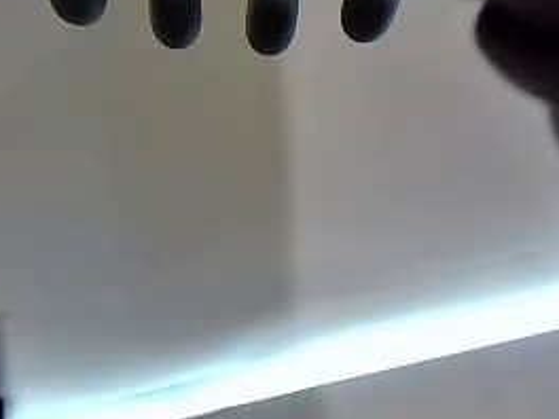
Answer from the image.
From this vantage point, how far off is point [447, 284]?
Answer:
About 74.2 cm.
Point [225, 128] — depth?
Answer:
About 69.7 cm.
How far does the camera sit from point [310, 326]?
Answer:
About 71.4 cm.
